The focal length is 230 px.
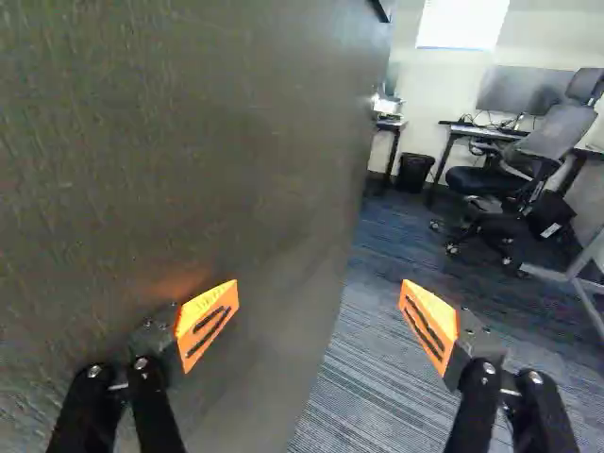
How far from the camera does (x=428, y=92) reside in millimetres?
2360

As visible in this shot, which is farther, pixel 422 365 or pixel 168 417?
pixel 422 365

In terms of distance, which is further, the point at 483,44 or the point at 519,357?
the point at 483,44

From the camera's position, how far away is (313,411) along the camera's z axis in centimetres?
82.9

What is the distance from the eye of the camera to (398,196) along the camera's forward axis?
8.473ft

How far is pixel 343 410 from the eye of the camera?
837mm

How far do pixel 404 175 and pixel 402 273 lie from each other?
5.239ft

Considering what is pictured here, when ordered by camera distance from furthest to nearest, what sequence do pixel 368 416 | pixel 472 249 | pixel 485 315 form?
1. pixel 472 249
2. pixel 485 315
3. pixel 368 416

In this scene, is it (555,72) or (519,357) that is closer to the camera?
(519,357)

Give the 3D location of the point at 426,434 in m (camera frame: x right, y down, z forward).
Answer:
(0.412, 0.703, 0.782)

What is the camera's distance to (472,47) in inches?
80.94

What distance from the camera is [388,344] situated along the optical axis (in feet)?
3.489

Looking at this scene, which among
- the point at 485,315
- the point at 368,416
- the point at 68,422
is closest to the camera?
the point at 68,422

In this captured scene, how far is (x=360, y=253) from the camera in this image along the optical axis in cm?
164.6

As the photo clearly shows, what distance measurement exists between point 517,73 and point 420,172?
3.657ft

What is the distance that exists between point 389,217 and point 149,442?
87.88 inches

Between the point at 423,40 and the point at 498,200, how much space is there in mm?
1843

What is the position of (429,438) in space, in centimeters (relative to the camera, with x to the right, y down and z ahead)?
(42.2, 71.1, 77.4)

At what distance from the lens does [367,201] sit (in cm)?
242.7

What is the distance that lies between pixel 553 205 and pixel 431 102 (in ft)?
5.037

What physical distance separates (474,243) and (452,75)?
172.6 cm

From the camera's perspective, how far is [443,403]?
86.6 centimetres

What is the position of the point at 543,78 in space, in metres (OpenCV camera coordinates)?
(1.995, -1.358, 1.833)
